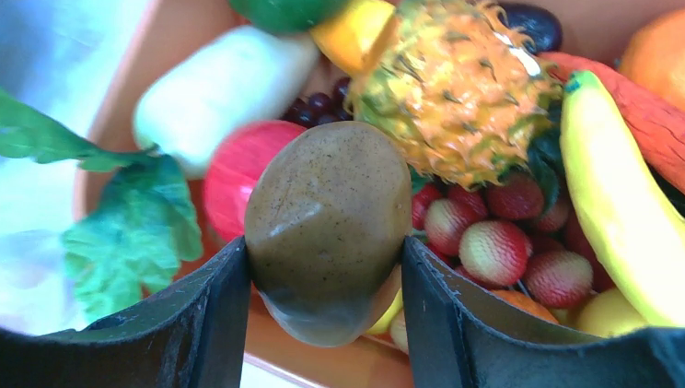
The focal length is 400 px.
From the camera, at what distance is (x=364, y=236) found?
123 millimetres

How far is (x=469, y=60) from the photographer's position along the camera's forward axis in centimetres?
18.9

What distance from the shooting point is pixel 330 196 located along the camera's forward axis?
11.9 cm

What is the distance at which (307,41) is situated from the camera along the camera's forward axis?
302 millimetres

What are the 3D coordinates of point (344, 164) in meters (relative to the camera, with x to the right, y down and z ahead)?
(0.001, -0.009, 0.123)

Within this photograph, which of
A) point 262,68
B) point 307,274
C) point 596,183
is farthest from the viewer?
point 262,68

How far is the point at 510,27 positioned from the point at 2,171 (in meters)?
0.483

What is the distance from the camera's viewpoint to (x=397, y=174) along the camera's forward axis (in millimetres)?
132

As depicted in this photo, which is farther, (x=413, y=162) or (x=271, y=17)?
(x=271, y=17)

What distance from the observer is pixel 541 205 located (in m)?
0.254

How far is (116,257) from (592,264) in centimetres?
26.8

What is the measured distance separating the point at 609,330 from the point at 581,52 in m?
0.185

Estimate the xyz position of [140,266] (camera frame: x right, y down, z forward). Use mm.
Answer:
(-100, 36, 196)

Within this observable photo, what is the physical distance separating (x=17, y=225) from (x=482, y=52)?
45.0 centimetres

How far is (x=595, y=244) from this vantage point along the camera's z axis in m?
0.179

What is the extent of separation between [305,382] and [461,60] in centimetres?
17.2

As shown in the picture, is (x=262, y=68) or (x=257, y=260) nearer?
(x=257, y=260)

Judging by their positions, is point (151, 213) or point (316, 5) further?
point (316, 5)

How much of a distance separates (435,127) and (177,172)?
136mm

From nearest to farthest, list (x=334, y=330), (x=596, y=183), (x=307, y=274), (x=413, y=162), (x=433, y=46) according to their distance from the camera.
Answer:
(x=307, y=274) < (x=334, y=330) < (x=596, y=183) < (x=433, y=46) < (x=413, y=162)

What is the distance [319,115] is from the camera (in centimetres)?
30.2

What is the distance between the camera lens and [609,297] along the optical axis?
0.217 m

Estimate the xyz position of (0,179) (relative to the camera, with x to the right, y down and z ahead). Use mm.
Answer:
(-348, -15, 398)
